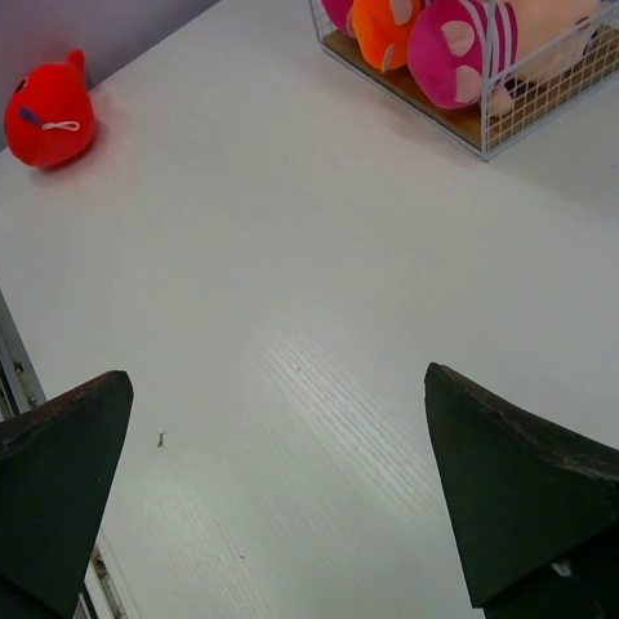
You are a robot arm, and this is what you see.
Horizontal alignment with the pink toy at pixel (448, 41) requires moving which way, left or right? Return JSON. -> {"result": "right"}
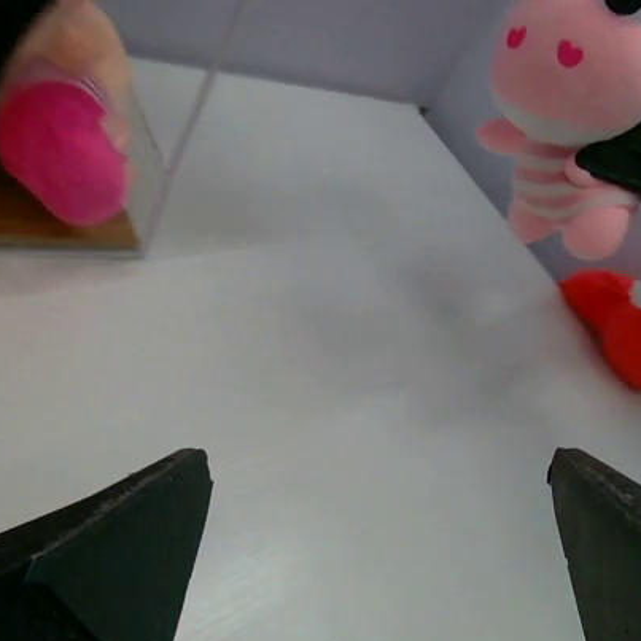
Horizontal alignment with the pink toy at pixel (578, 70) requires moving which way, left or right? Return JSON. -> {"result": "right"}
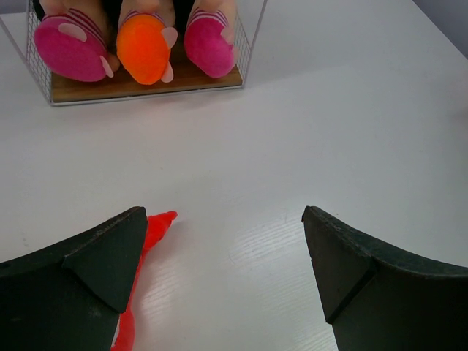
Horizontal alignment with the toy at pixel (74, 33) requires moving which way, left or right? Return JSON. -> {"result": "left"}
